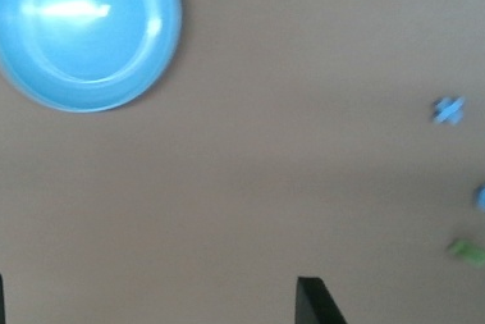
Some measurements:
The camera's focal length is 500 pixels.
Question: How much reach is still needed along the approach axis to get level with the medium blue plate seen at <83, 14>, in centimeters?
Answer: 37.5

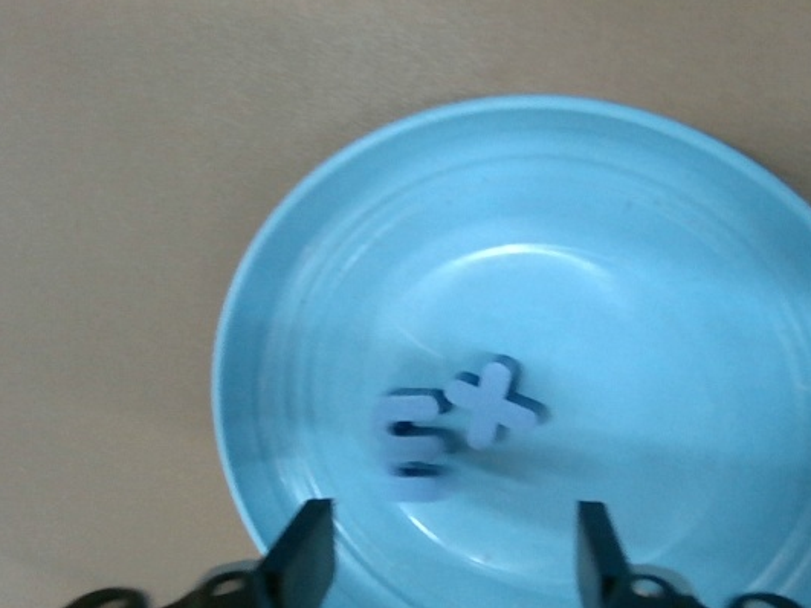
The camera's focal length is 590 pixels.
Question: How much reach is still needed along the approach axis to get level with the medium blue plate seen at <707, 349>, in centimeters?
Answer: 0.9

